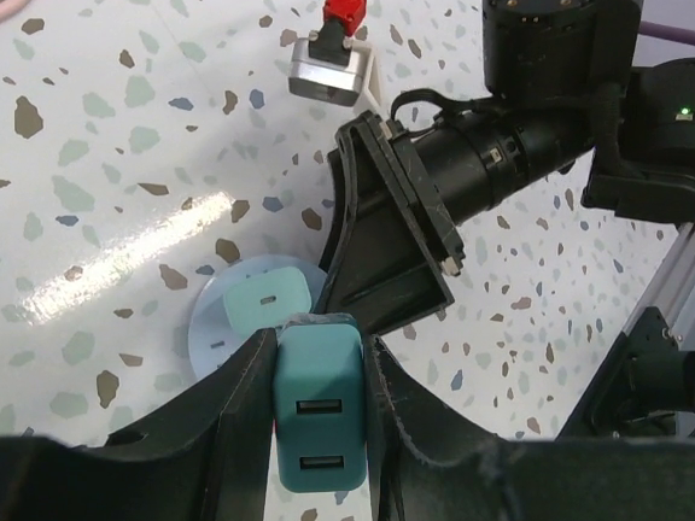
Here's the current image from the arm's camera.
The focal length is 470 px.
Point to a round light-blue socket, then give the depth in cm. Write "N/A" for anything that's not in the picture.
(208, 332), 28.7 centimetres
How far is the teal plug from where the picture was taken? I need it in cm. Write "N/A" for anything that's not in the picture.
12.2
